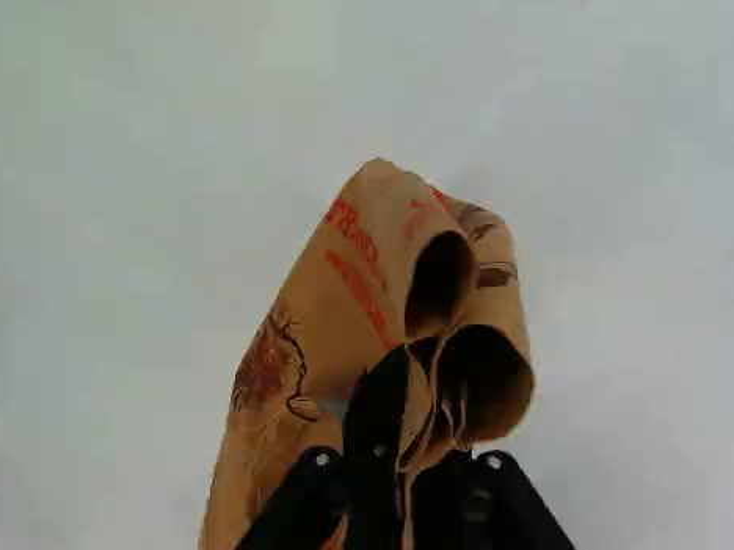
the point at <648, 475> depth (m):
0.77
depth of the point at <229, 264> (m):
0.83
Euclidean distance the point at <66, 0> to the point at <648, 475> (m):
1.58
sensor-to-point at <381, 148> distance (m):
0.77
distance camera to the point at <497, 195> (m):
0.76
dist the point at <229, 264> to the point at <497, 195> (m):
0.58
